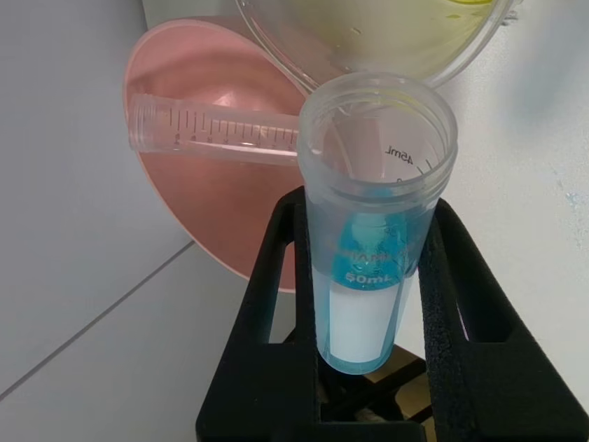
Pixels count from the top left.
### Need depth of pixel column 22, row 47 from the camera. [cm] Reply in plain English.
I'd estimate 26.1 centimeters.

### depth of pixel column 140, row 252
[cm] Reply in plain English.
Its depth is about 40.5 centimeters.

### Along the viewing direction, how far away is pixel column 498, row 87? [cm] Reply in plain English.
Pixel column 498, row 87 sits about 20.8 centimeters away.

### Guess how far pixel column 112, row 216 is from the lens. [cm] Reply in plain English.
Roughly 36.2 centimeters from the viewpoint.

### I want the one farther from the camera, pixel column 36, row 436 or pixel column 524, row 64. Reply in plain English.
Pixel column 36, row 436, I'd say.

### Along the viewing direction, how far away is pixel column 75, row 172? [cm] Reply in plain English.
I'd estimate 32.0 centimeters.

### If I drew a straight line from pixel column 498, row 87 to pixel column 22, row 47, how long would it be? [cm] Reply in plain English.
~25.6 centimeters

